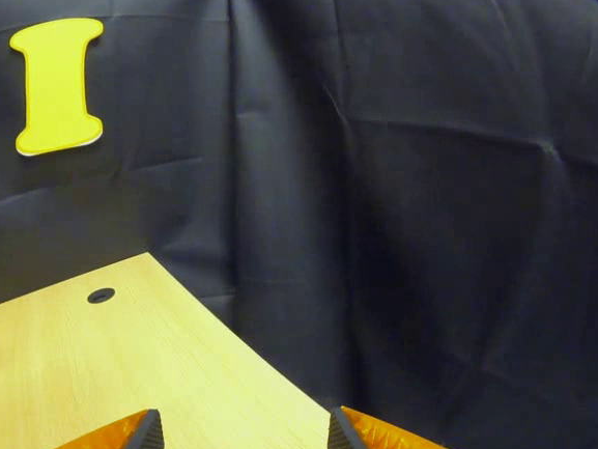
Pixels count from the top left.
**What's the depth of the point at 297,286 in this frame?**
67.8 centimetres

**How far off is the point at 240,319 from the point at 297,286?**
19.0 centimetres

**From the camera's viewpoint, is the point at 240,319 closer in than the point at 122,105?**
no

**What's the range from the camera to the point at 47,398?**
25.0 centimetres

